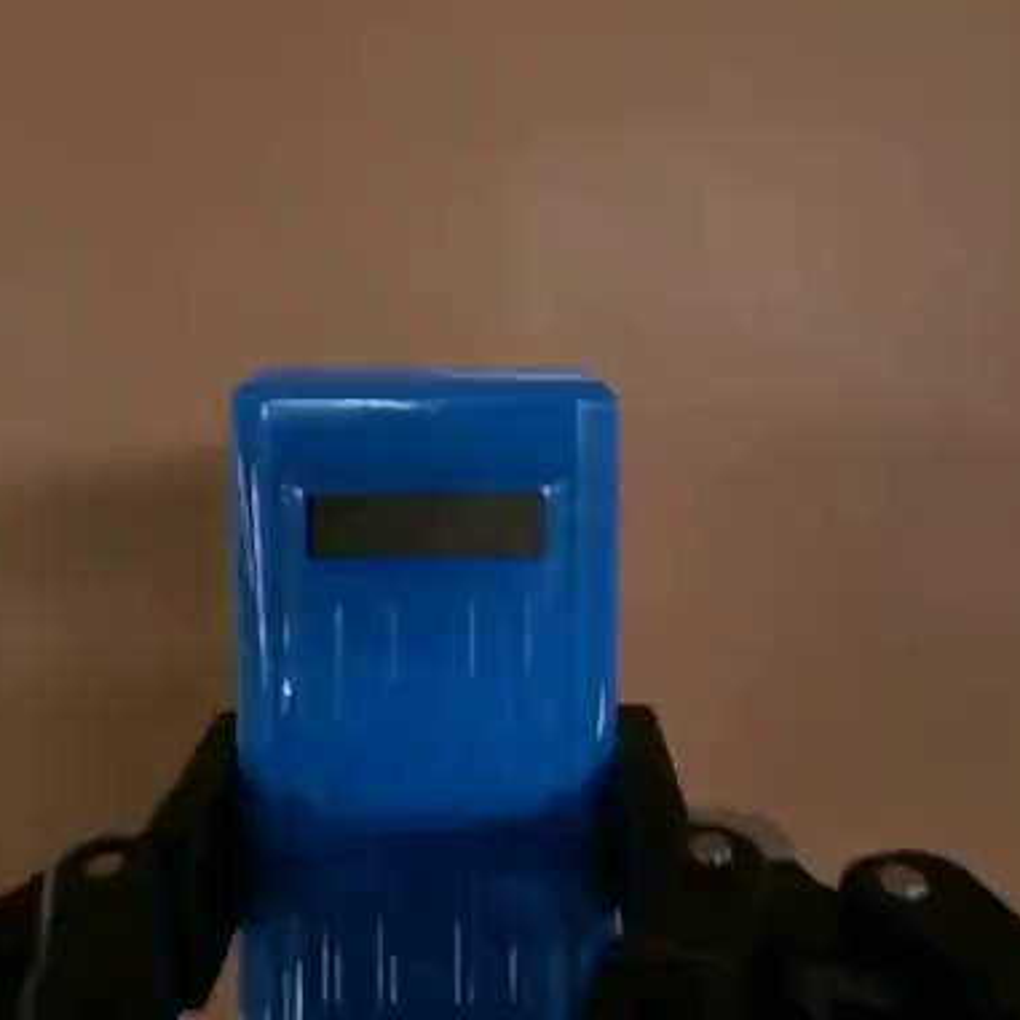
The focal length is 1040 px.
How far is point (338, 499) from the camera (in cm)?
12.8
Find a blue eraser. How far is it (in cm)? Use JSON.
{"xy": [427, 512], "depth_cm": 12.8}
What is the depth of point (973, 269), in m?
0.313
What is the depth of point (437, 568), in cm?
12.9
